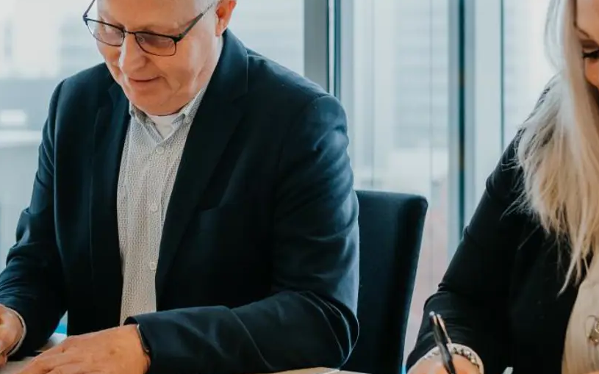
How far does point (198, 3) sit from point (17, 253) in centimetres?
57

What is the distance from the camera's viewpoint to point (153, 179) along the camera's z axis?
2019mm

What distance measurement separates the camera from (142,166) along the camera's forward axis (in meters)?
2.03

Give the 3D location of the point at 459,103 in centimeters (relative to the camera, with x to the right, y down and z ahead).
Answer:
(38, -20, 275)

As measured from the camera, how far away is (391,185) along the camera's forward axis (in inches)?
114

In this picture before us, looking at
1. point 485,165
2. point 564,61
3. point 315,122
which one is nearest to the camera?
point 564,61

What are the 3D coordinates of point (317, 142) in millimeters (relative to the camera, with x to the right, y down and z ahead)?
(29, -74, 1927)

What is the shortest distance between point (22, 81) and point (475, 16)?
149 cm

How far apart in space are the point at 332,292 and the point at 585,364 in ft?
1.34

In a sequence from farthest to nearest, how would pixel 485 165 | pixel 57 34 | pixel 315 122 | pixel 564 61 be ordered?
pixel 57 34, pixel 485 165, pixel 315 122, pixel 564 61

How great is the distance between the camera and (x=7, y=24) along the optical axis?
354cm

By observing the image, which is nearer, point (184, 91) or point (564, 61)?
point (564, 61)

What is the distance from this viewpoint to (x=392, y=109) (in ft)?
9.40

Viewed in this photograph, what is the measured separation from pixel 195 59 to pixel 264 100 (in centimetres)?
14

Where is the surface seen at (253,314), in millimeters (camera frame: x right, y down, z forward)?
(-67, 189, 1712)

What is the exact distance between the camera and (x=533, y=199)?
1.66 m

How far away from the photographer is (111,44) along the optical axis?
1.92 m

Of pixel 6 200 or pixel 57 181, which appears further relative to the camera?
pixel 6 200

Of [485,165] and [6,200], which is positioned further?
[6,200]

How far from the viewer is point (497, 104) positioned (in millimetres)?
2753

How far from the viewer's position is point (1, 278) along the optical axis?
80.5 inches

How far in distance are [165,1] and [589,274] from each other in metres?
0.79

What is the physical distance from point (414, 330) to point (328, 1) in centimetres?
85
